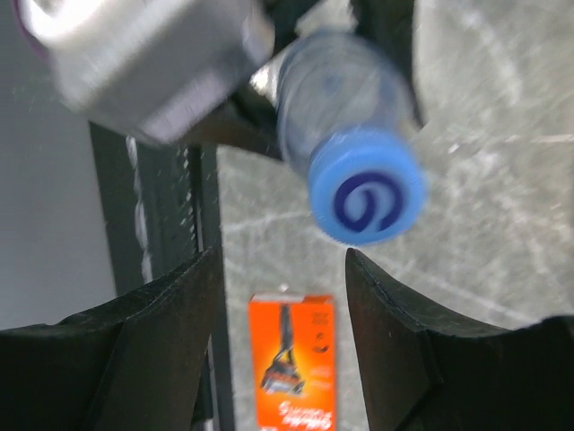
Query: So how far away from us is point (41,255) in this picture?
Result: 18.2 inches
Query: In terms of distance from the camera, does point (466,162) exceed point (239,45)? Answer yes or no.
Result: yes
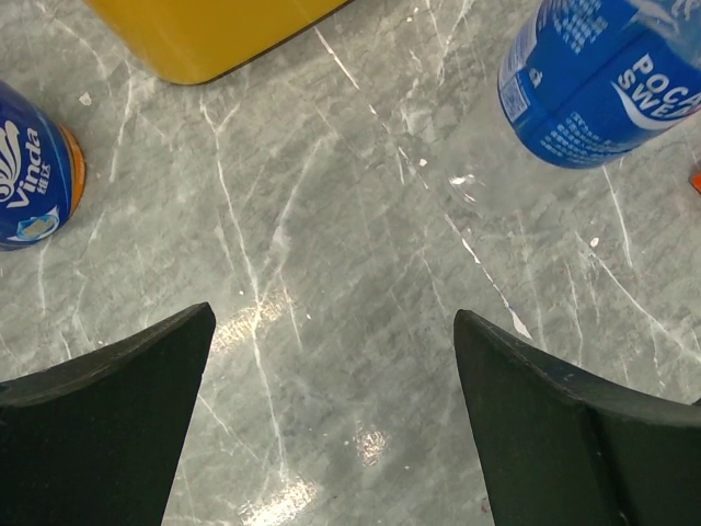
Query: So how far away from us is point (20,471) in this picture?
Result: 2.6 inches
